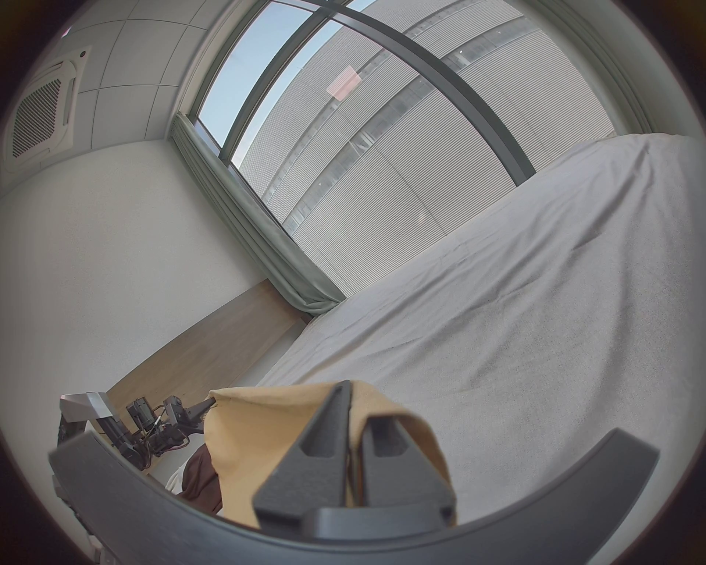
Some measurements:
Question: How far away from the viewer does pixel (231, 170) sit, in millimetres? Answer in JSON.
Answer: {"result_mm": 1326}

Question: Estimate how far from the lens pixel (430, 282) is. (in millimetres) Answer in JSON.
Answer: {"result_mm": 536}

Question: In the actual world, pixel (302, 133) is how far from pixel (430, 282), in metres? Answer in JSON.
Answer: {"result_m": 1.224}

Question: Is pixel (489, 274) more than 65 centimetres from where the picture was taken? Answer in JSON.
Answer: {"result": false}

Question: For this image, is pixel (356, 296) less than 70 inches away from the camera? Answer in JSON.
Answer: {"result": true}

